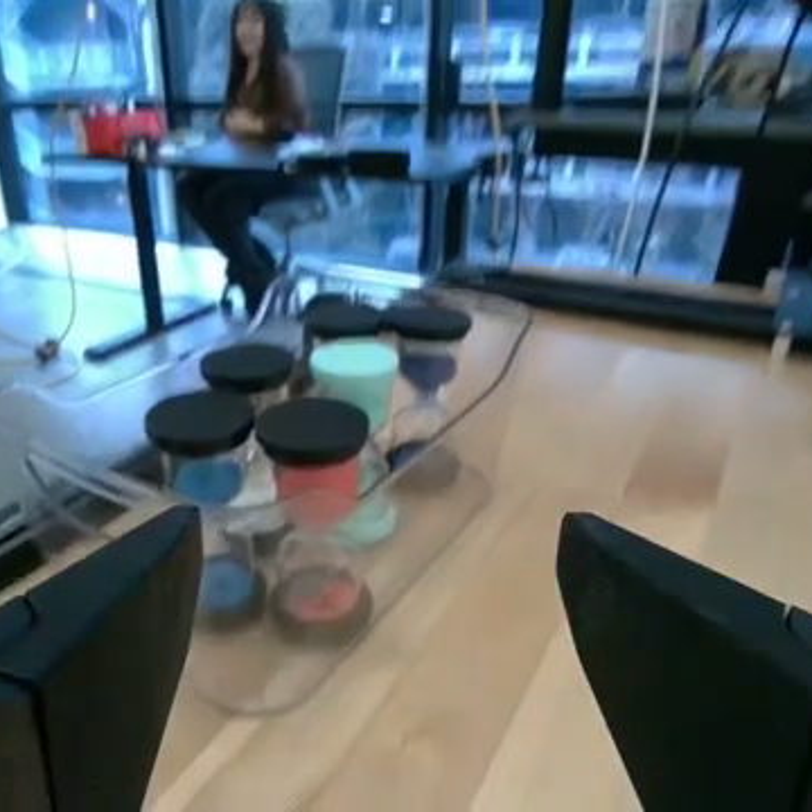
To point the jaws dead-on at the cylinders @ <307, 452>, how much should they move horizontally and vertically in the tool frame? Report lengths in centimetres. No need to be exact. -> 1 left, 5 down
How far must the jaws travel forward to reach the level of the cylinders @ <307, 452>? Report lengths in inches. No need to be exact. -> 6
